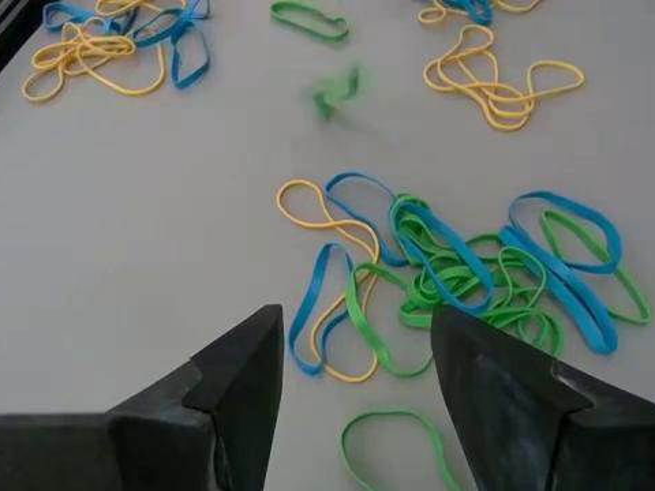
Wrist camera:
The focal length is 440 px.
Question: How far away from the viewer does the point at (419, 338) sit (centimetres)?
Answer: Approximately 23.6 cm

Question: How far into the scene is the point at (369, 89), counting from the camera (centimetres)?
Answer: Approximately 33.1 cm

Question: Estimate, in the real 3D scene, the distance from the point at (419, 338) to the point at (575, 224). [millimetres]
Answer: Approximately 123 mm

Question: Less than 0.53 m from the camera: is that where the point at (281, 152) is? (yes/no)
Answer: Yes

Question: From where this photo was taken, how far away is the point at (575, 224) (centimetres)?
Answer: Approximately 26.9 cm

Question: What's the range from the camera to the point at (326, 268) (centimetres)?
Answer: Approximately 25.6 cm

